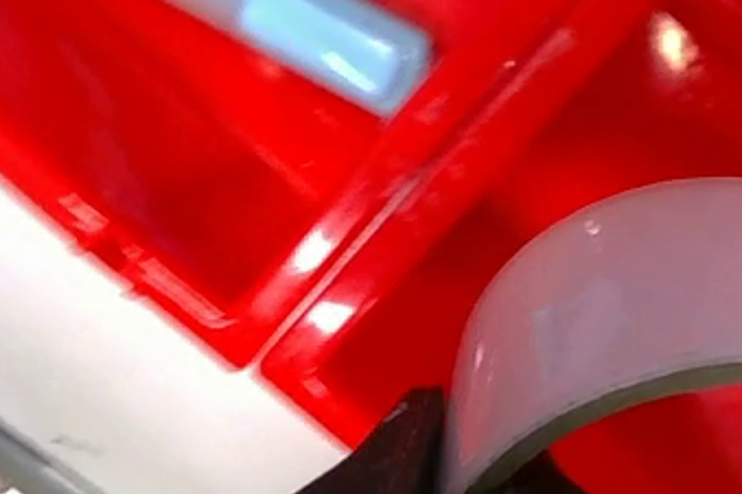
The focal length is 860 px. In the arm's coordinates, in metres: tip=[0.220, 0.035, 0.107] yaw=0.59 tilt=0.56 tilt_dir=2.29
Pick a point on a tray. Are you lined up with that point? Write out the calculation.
Tray: at (519, 73)
Spot straight below the gripper: (505, 269)
Error right in the picture ≈ 0.008 m
Error up in the picture ≈ 0.056 m
Picture right, in the arm's axes = (cos(yaw), sin(yaw)) = (cos(0.59), sin(0.59)) = (0.831, 0.556)
Picture up, in the arm's axes = (-sin(yaw), cos(yaw)) = (-0.556, 0.831)
Move = error right × picture right + error up × picture up = 0.008 × (0.831, 0.556) + 0.056 × (-0.556, 0.831) = (-0.024, 0.051) m
Target = tip + move = (0.220, 0.035) + (-0.024, 0.051) = (0.196, 0.086) m
Distance to move = √((-0.024)² + 0.051²) = 0.056 m
Lined up (within 0.02 m)? 0.056 ≥ 0.02, so no
